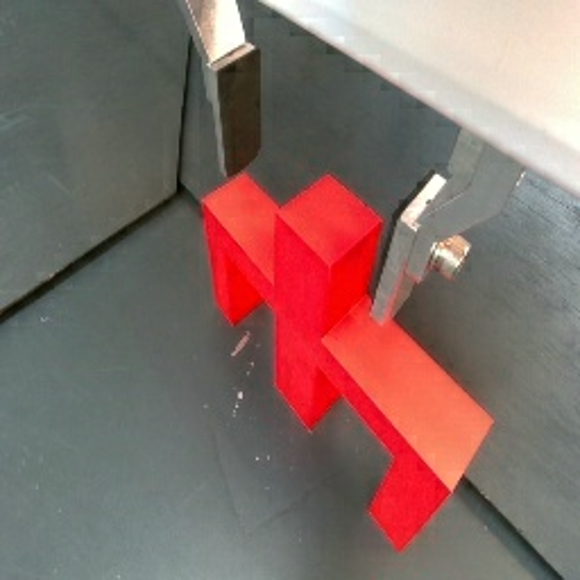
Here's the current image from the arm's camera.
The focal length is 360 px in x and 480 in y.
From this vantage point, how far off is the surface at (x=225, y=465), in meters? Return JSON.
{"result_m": 0.192}
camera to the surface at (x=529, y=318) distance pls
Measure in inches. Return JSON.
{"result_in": 6.8}
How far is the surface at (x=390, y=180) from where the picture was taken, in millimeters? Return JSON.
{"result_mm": 211}
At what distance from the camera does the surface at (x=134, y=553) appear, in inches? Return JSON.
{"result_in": 6.7}
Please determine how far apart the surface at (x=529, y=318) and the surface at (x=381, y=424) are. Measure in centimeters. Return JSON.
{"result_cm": 9.3}
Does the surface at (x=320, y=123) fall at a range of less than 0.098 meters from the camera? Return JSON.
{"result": false}
